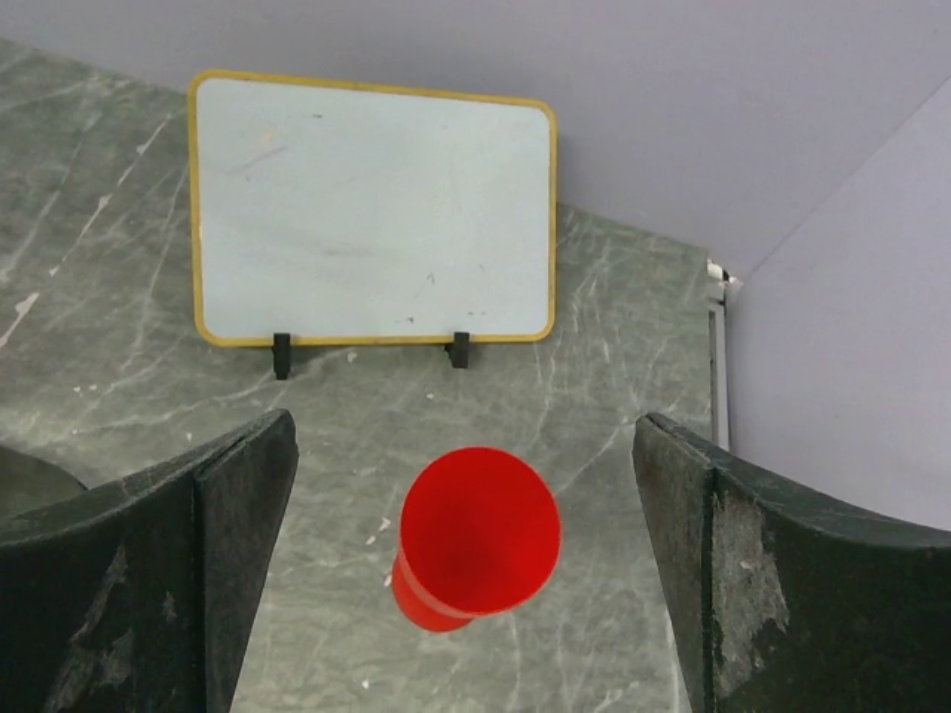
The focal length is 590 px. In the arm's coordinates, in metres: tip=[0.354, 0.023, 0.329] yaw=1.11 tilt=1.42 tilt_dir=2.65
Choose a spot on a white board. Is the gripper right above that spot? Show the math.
White board: at (364, 214)
Where the gripper would land: (413, 549)
Gap right in the image ≈ -0.052 m
Gap up in the image ≈ 0.279 m
Image right, in the arm's axes = (cos(yaw), sin(yaw)) = (cos(1.11), sin(1.11)) = (0.445, 0.896)
Image up, in the arm's axes = (-sin(yaw), cos(yaw)) = (-0.896, 0.445)
Move = gap right × image right + gap up × image up = -0.052 × (0.445, 0.896) + 0.279 × (-0.896, 0.445) = (-0.273, 0.078) m
Goal = tip + move = (0.354, 0.023) + (-0.273, 0.078) = (0.081, 0.101) m
Distance to move = √((-0.273)² + 0.078²) = 0.284 m
Lined up (within 0.02 m)? 0.284 ≥ 0.02, so no
